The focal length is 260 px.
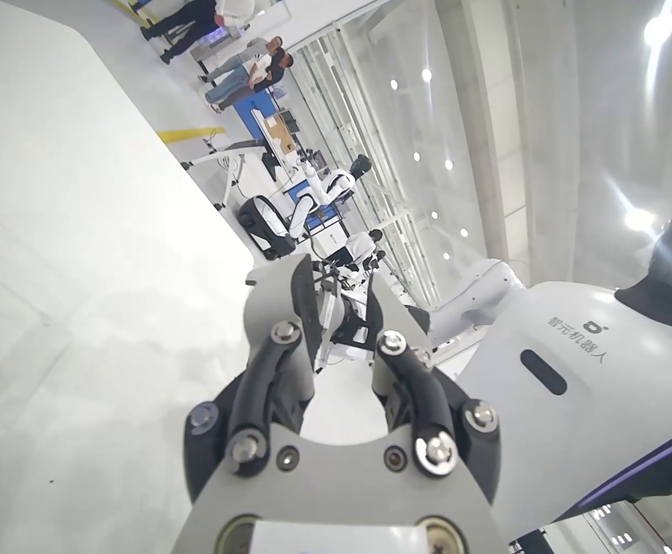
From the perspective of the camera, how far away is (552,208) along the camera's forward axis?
3497mm

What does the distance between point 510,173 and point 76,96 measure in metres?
4.681

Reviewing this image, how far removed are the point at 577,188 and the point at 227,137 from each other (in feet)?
16.023

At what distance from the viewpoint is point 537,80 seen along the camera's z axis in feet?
8.787

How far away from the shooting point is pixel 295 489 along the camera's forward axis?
0.186 ft

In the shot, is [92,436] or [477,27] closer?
[92,436]

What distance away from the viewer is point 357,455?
61 mm

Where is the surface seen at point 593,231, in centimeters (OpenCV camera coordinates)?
(327.6, -58.1, 298.5)

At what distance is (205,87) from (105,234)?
550.7 cm

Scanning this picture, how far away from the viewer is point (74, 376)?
0.670 feet

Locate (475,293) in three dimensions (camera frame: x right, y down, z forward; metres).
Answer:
(0.286, 0.034, 0.516)

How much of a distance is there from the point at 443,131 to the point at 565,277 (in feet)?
10.390

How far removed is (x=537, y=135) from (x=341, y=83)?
11.591 feet

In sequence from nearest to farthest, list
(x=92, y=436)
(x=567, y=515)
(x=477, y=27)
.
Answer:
(x=92, y=436) < (x=567, y=515) < (x=477, y=27)

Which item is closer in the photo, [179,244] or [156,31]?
[179,244]

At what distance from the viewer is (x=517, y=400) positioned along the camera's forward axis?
32.8 centimetres

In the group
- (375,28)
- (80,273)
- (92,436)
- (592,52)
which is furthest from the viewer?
(375,28)

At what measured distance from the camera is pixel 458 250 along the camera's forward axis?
5.568 meters

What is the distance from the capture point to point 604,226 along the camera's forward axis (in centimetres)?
279.3

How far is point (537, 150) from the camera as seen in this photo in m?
3.244

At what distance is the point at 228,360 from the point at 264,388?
1.237 ft

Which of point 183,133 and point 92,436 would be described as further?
point 183,133

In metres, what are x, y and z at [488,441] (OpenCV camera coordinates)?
(0.039, 0.042, 0.062)
